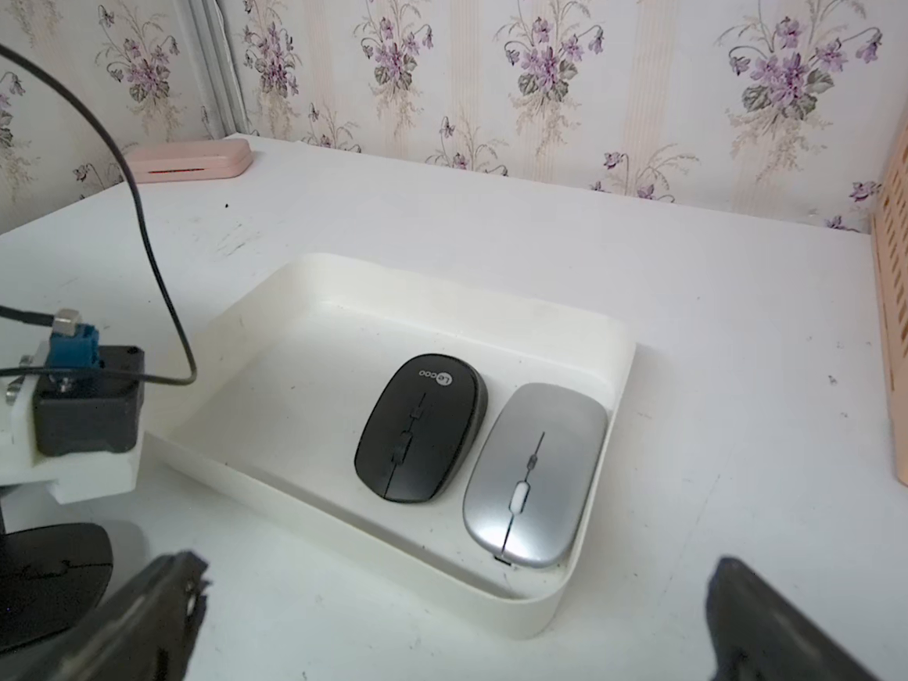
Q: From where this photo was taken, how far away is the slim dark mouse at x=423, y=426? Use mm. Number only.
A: 295
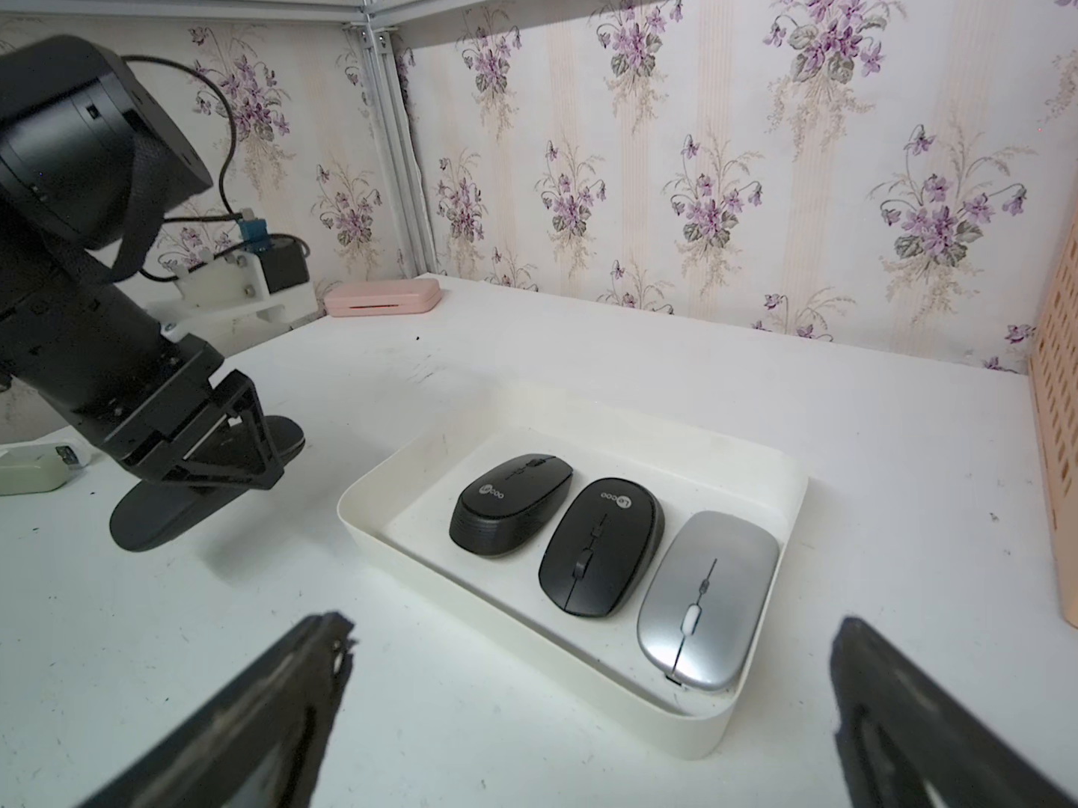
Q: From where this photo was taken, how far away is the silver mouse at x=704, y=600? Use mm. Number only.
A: 271
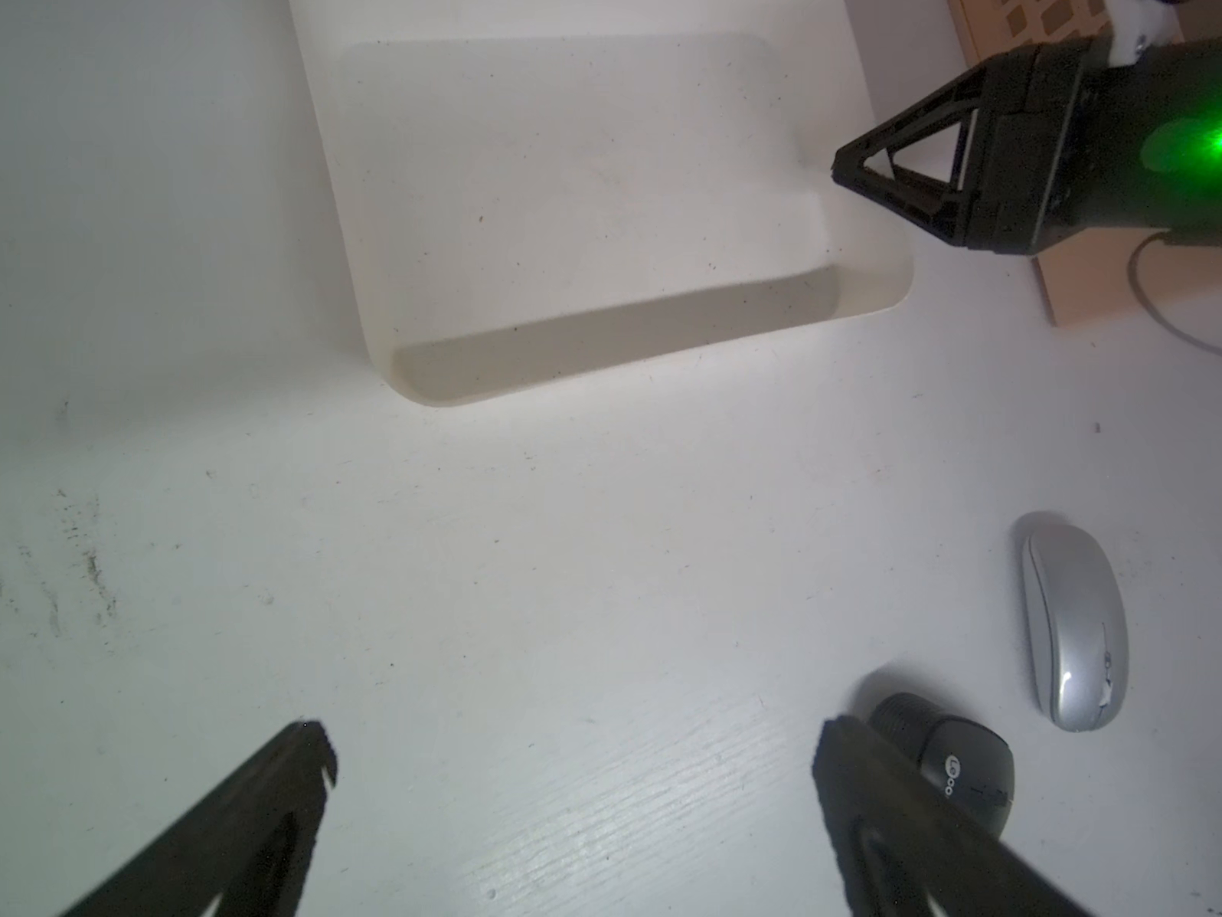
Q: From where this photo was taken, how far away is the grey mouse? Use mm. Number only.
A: 301
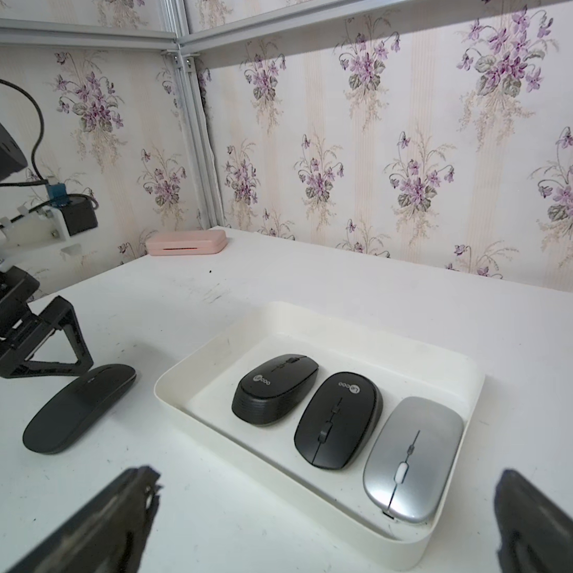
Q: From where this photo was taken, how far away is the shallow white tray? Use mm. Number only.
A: 379
